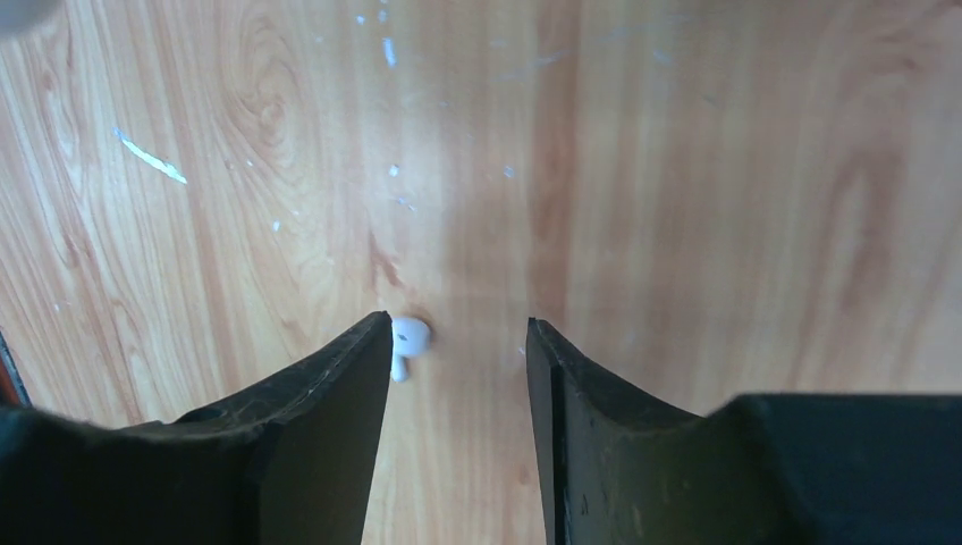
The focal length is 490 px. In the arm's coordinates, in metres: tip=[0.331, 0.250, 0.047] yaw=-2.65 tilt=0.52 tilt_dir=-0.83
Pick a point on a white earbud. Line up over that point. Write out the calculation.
White earbud: pixel (412, 332)
Where the gripper would land: (474, 284)
Offset right in the picture ≈ -0.025 m
Offset up in the picture ≈ -0.023 m
Picture right, in the arm's axes = (cos(yaw), sin(yaw)) = (cos(-2.65), sin(-2.65)) = (-0.882, -0.472)
Picture up, in the arm's axes = (-sin(yaw), cos(yaw)) = (0.472, -0.882)
Move = offset right × picture right + offset up × picture up = -0.025 × (-0.882, -0.472) + (-0.023) × (0.472, -0.882) = (0.011, 0.032) m
Goal = tip + move = (0.331, 0.250) + (0.011, 0.032) = (0.342, 0.282) m
Distance to move = √(0.011² + 0.032²) = 0.034 m
Already lined up (within 0.02 m)? 0.034 ≥ 0.02, so no
